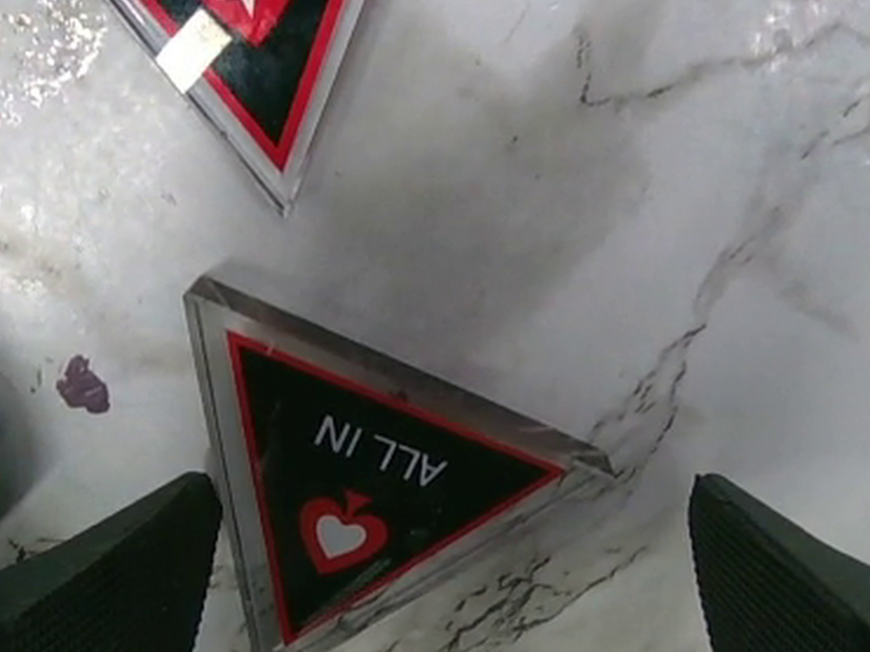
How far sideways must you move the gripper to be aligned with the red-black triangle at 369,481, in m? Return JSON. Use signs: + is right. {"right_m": -0.013}
